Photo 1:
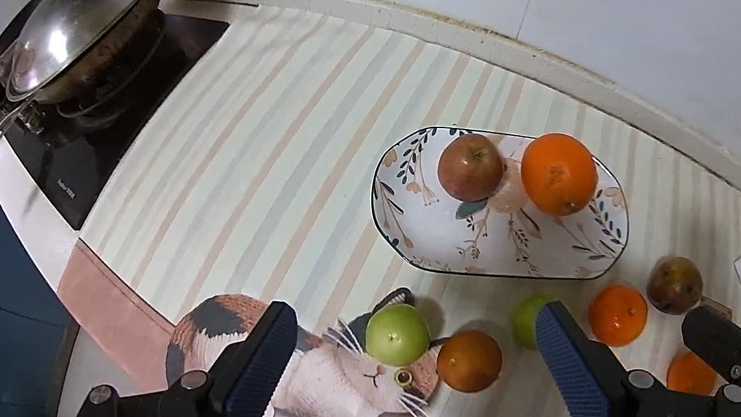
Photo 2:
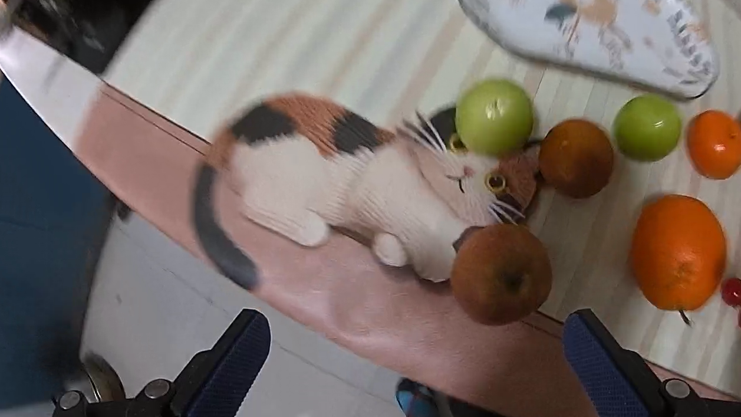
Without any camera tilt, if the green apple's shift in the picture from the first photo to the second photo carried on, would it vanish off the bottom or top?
Top

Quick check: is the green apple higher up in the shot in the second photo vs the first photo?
Yes

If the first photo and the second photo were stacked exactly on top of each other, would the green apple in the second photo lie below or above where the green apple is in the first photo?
Above

